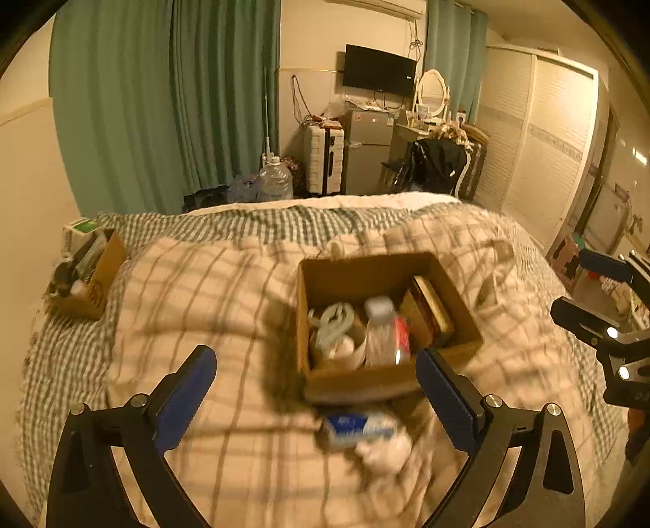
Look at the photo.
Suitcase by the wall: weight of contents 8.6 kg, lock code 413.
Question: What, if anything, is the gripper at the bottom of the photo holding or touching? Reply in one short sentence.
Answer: The gripper isn't holding anything.

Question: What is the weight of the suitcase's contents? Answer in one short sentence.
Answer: The suitcase's contents weigh 8.6 kg.

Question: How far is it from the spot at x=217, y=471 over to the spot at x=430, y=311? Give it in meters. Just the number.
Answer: 0.32

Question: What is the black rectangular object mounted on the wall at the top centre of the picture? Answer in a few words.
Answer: A flat-screen TV or monitor

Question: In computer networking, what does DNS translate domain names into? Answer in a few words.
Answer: IP addresses

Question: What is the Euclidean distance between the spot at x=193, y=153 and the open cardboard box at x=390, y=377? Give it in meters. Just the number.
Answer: 2.35

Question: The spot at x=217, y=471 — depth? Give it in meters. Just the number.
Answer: 0.17

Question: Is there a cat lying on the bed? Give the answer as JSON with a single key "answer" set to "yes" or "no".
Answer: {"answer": "no"}

